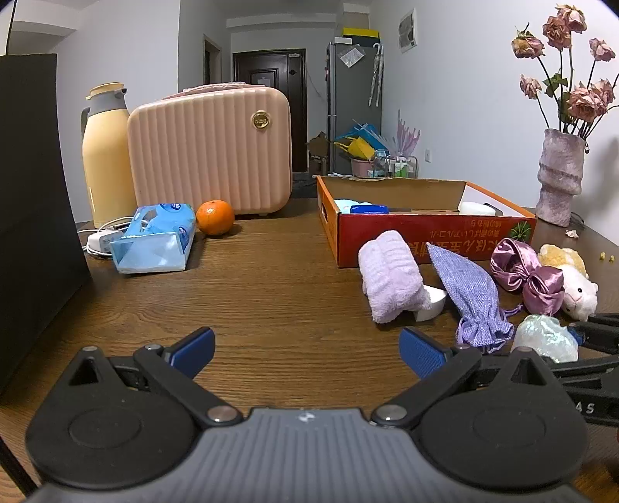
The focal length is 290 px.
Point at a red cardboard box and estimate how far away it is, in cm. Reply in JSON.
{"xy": [450, 233], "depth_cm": 34.3}
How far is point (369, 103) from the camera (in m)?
2.708
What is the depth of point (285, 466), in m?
0.043
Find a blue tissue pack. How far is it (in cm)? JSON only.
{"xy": [155, 243], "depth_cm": 33.0}
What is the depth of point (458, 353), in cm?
8.8
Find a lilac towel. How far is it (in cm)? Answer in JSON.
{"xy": [394, 289], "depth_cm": 24.2}
